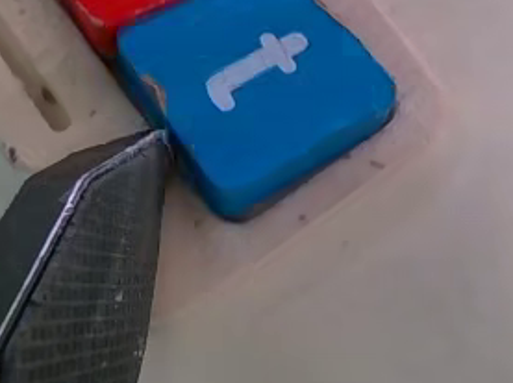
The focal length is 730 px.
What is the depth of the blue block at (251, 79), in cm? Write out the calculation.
True span: about 3.0 cm
Endpoints: (172, 133), (337, 23)
Span in pixels = sqrt((337 - 172)^2 + (133 - 23)^2) = 198 px
Depth = focal length * true span / span in pixels = 730 * 3.0 / 198 = 11.1 cm
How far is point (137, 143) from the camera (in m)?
0.089
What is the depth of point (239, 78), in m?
0.106
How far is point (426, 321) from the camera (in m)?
0.109
